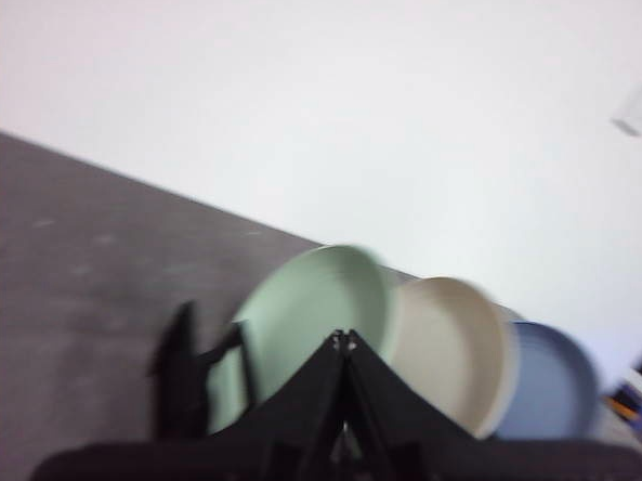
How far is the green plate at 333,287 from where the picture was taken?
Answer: 0.463 m.
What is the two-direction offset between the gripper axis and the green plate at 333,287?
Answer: Left: 0.009 m, down: 0.126 m.
